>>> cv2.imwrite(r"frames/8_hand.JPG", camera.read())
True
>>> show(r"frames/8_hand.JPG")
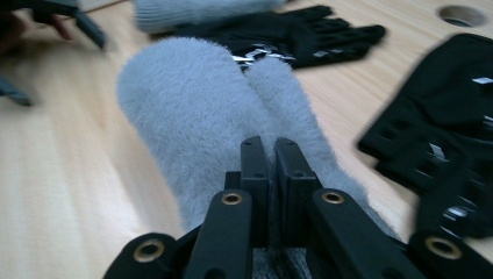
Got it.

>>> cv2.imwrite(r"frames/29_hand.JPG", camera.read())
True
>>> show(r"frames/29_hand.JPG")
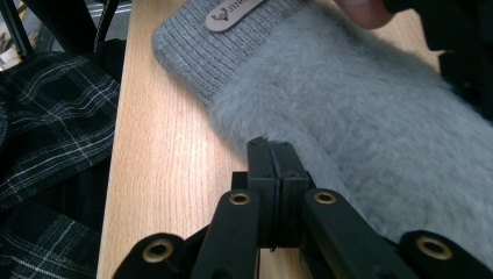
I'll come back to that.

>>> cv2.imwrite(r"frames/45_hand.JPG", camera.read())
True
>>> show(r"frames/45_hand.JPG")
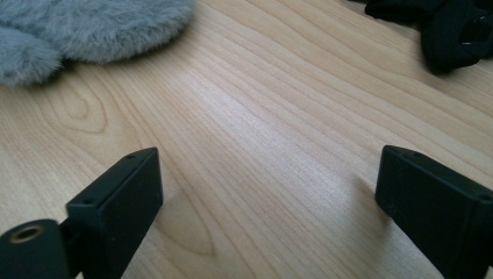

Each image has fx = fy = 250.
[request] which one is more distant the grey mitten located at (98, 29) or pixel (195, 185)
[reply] Of the two, the grey mitten located at (98, 29) and pixel (195, 185), the farther is the grey mitten located at (98, 29).
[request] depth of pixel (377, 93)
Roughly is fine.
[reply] Relative to the camera, pixel (377, 93) sits at a depth of 13cm.
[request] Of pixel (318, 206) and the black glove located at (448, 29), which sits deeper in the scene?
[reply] Measured from the camera, the farther of pixel (318, 206) and the black glove located at (448, 29) is the black glove located at (448, 29).
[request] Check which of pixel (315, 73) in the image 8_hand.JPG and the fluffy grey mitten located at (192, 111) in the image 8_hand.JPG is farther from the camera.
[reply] Ranking pixel (315, 73) in the image 8_hand.JPG and the fluffy grey mitten located at (192, 111) in the image 8_hand.JPG by depth, the farther comes out as pixel (315, 73) in the image 8_hand.JPG.
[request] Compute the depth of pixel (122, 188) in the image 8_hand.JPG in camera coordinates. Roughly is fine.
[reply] Looking through the camera, pixel (122, 188) in the image 8_hand.JPG is about 18cm away.
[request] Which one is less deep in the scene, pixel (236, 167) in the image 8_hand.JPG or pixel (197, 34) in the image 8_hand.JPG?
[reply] For pixel (236, 167) in the image 8_hand.JPG versus pixel (197, 34) in the image 8_hand.JPG, closer to the camera is pixel (236, 167) in the image 8_hand.JPG.
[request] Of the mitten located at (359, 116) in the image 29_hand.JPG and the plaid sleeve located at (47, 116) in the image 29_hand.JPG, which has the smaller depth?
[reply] Of the mitten located at (359, 116) in the image 29_hand.JPG and the plaid sleeve located at (47, 116) in the image 29_hand.JPG, the shallower in depth is the mitten.
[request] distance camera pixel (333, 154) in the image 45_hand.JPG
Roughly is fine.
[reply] The estimated depth of pixel (333, 154) in the image 45_hand.JPG from the camera is 11cm.
